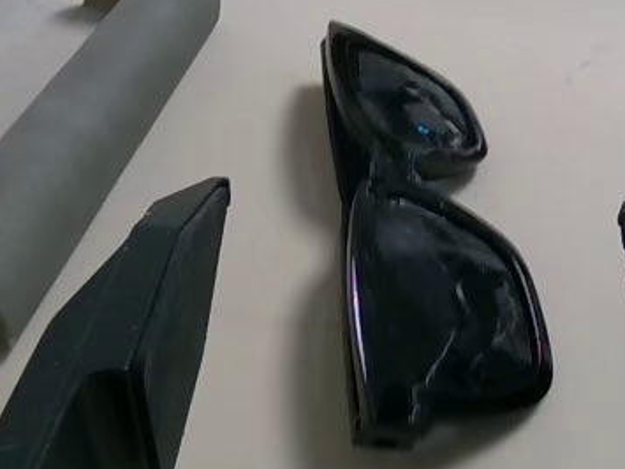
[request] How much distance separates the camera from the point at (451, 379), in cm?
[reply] 15.7 centimetres
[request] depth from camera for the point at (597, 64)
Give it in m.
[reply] 0.261 metres
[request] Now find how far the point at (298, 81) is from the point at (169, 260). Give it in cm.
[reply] 16.7 centimetres
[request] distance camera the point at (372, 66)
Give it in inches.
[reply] 8.9 inches
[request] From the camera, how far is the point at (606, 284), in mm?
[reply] 191 millimetres
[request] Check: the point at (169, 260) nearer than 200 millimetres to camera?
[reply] yes
